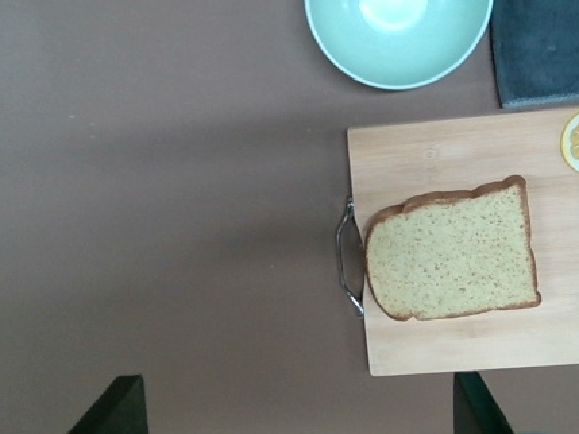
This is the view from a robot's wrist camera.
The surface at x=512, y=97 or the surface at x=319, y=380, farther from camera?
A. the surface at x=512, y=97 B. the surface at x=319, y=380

B.

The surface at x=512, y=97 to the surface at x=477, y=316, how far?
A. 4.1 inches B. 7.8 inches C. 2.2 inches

B.

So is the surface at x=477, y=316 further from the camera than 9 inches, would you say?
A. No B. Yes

B.

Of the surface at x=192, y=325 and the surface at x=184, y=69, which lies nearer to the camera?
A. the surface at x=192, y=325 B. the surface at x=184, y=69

B.

